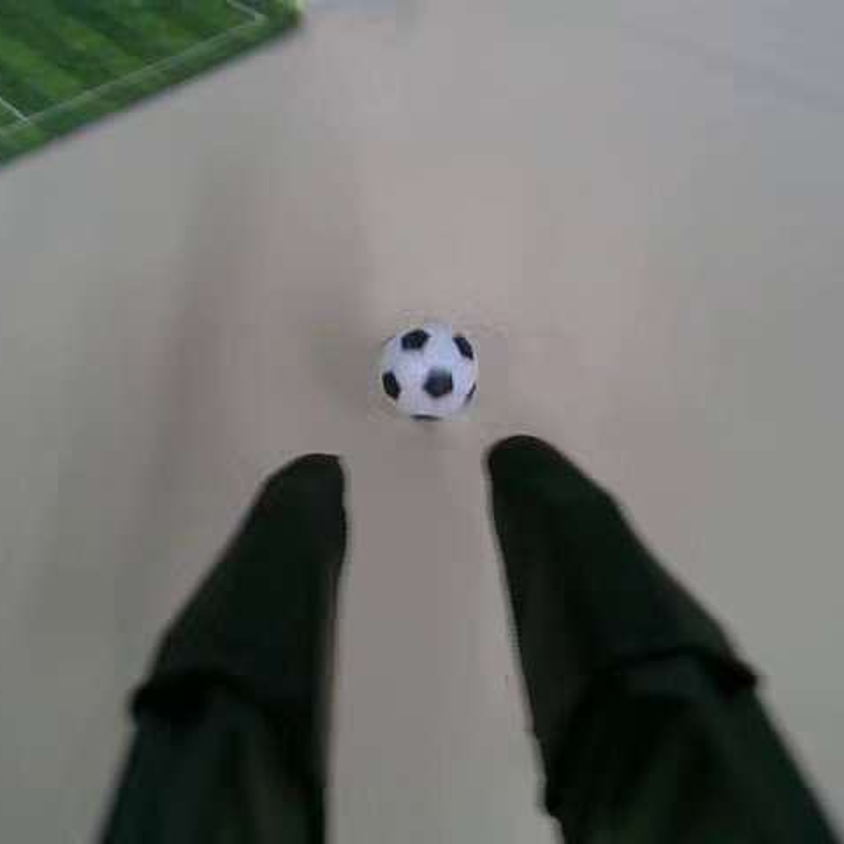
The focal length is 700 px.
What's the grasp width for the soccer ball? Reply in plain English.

Close to 2.5 cm.

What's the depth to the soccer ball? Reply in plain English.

It's about 17.9 cm away.

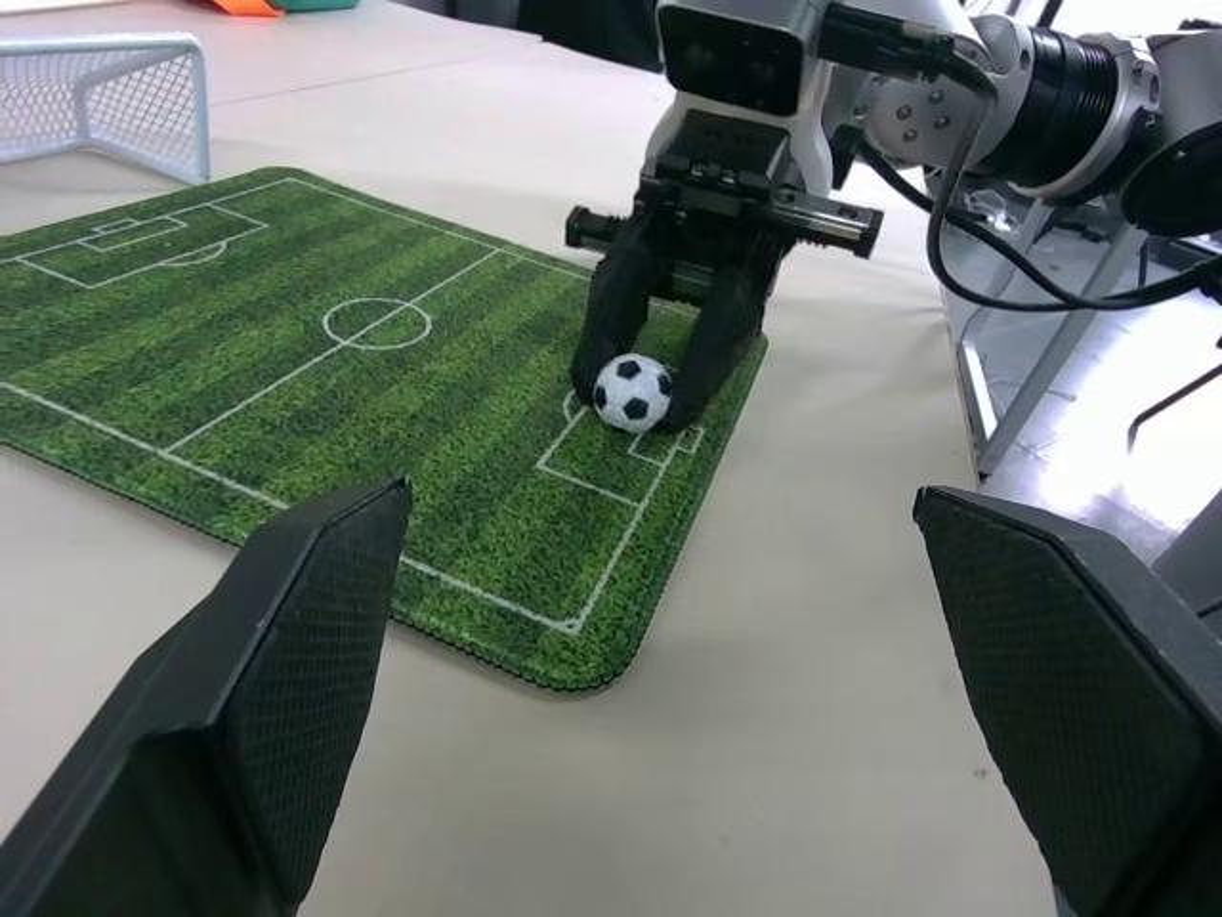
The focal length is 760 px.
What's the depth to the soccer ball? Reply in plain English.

It's about 21.2 cm away.

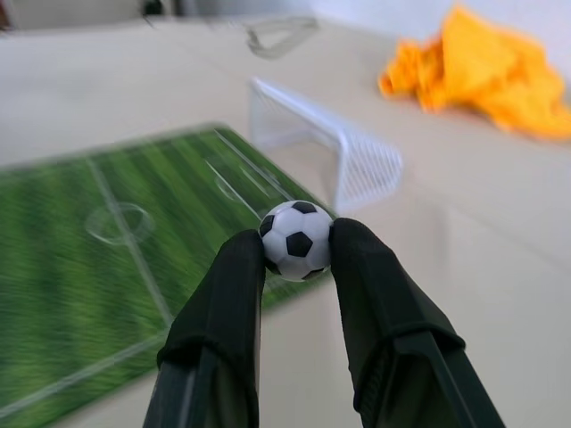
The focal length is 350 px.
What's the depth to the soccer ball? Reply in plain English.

It's about 9.1 cm away.

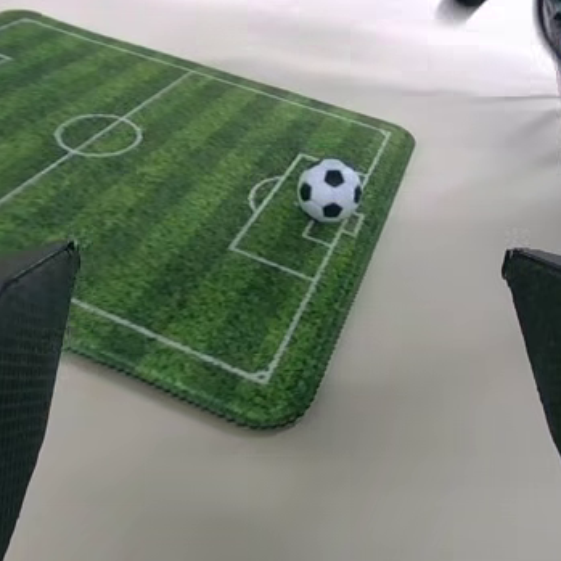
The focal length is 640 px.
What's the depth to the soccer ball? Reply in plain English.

It's about 21.8 cm away.

